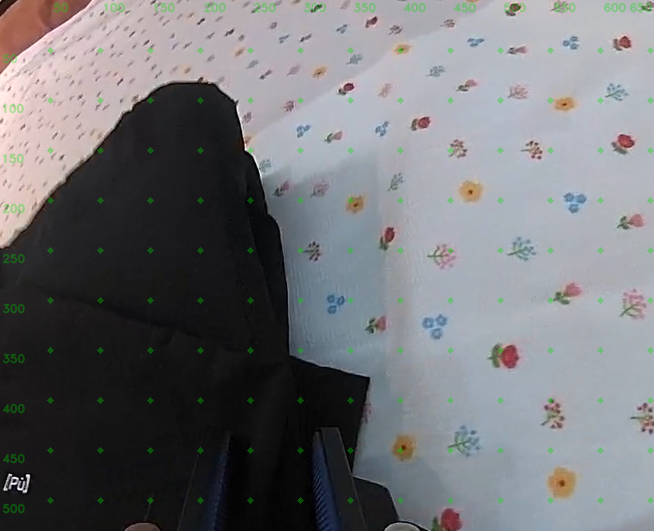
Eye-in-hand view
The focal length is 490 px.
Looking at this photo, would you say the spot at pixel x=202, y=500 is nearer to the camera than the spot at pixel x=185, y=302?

yes

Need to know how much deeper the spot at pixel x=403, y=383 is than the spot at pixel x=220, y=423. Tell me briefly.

The spot at pixel x=403, y=383 is 1.2 in farther back.

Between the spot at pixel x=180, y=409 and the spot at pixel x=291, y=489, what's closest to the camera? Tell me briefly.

The spot at pixel x=291, y=489, it seems.

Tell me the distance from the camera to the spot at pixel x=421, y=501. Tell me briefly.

6.0 in, roughly.

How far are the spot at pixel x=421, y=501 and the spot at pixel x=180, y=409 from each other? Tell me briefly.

Roughly 3.4 in.

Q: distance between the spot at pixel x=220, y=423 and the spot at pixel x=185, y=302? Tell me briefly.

Around 1.8 in.

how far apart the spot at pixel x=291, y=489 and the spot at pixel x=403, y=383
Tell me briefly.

About 2.5 in, straight-line.

